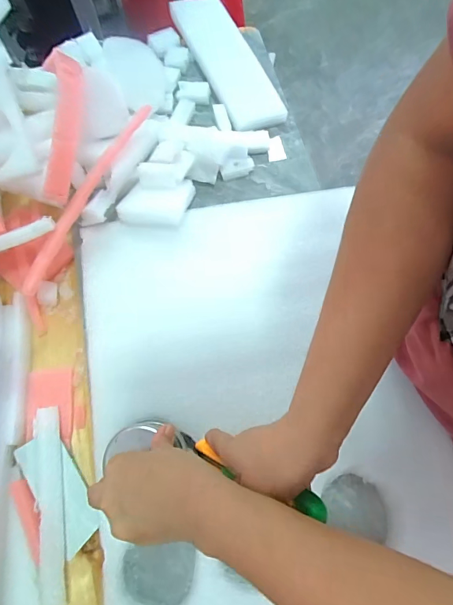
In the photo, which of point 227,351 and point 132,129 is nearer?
point 227,351

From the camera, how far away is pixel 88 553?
0.388 m

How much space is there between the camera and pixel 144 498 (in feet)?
0.839

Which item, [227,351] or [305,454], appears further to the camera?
[227,351]

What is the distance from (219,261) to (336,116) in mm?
1347

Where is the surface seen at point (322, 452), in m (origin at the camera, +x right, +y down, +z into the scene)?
(0.065, 0.101, 0.247)

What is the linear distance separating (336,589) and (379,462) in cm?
22.0

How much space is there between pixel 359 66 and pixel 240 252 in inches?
61.55

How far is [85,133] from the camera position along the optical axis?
1.580ft

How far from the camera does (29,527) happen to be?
0.370 m

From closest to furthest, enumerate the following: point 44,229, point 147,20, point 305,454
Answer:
point 305,454 → point 44,229 → point 147,20

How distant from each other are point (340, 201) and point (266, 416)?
0.287 meters

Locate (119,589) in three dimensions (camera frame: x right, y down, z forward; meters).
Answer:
(-0.103, 0.276, 0.354)

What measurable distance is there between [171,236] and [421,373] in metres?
0.318

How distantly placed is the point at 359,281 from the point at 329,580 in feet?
0.554

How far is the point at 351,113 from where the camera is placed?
1498 mm

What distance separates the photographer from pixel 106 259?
1.513 ft

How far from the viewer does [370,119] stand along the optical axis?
1490 millimetres

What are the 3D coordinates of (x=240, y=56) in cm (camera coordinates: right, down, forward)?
(3.5, -63.3, 94.5)

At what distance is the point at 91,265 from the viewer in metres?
0.461

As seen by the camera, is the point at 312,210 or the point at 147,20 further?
the point at 147,20

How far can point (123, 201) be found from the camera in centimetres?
47.1

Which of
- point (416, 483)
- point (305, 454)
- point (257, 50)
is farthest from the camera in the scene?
point (257, 50)
